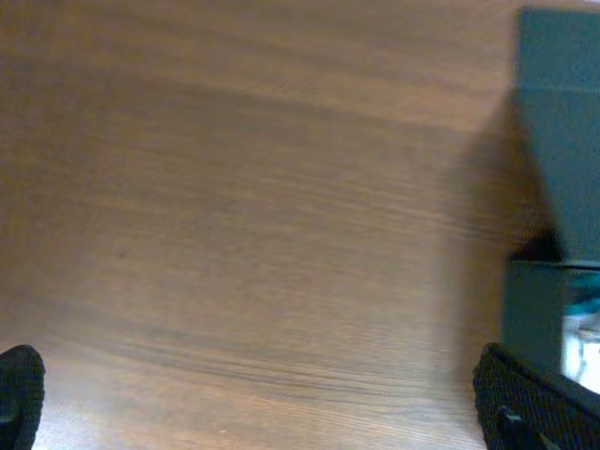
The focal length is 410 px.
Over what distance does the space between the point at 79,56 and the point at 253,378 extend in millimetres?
353

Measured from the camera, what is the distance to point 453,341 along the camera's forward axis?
15.20 inches

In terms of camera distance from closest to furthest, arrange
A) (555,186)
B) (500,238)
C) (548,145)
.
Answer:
(555,186) < (548,145) < (500,238)

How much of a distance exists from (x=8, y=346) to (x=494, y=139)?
50.3cm

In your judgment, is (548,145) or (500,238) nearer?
(548,145)

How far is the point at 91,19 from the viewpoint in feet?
1.260

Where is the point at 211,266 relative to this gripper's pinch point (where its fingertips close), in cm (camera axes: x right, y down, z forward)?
(-7.6, 0.6, 28.3)

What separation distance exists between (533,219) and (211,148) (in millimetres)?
311

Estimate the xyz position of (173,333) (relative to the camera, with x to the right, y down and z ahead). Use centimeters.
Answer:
(-11.9, 10.2, 37.3)

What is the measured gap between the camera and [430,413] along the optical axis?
1.254 ft

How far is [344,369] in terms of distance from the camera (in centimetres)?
38.0

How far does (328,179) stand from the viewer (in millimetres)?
387

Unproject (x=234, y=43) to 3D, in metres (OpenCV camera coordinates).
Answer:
(-0.064, -0.176, 0.390)

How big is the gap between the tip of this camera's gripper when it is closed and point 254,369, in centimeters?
30.1

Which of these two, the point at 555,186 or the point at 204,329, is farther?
the point at 204,329

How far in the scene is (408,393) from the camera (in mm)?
382

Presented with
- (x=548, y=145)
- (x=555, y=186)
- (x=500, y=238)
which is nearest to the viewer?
(x=555, y=186)

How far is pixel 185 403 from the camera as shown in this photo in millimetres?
371

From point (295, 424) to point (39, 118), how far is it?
15.05 inches

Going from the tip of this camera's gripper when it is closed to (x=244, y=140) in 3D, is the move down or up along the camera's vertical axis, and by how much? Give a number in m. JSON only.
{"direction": "up", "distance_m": 0.114}

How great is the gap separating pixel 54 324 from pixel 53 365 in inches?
1.53

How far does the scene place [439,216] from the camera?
1.282ft

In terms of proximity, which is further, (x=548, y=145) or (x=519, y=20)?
(x=519, y=20)

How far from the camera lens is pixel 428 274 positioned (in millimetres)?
388

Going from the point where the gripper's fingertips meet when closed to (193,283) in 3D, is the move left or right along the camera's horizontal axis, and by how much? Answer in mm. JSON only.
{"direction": "left", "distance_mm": 93}

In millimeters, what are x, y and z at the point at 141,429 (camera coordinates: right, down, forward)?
(-148, 192, 368)

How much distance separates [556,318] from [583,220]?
0.076 meters
